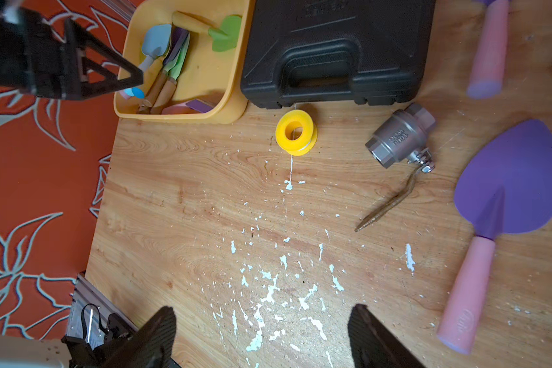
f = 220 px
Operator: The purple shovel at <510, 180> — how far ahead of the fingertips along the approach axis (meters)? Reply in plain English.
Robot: Estimated 0.141 m.
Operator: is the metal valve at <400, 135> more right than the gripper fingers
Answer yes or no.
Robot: yes
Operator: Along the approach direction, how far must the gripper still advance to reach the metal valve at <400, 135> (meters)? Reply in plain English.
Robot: Roughly 0.178 m.
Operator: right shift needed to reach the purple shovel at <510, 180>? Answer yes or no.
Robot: yes
